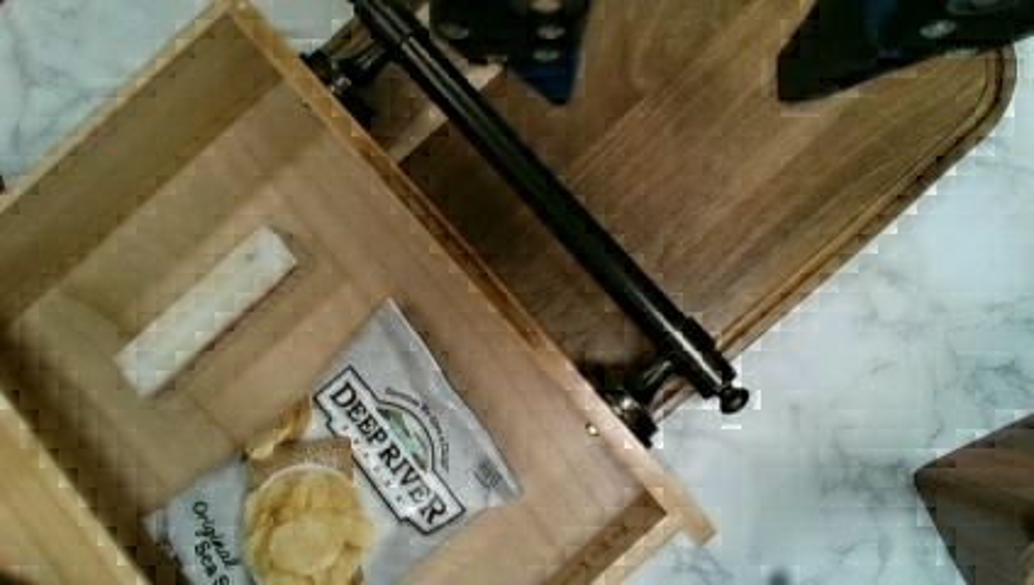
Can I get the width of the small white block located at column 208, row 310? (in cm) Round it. 3 cm
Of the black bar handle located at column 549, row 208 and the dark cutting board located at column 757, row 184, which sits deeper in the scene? the dark cutting board
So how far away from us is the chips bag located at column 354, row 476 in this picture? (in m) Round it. 0.40 m
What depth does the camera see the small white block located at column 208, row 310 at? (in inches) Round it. 16 in
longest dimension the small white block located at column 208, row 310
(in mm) 113 mm
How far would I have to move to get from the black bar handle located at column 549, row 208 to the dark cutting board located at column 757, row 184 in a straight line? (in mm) 137 mm
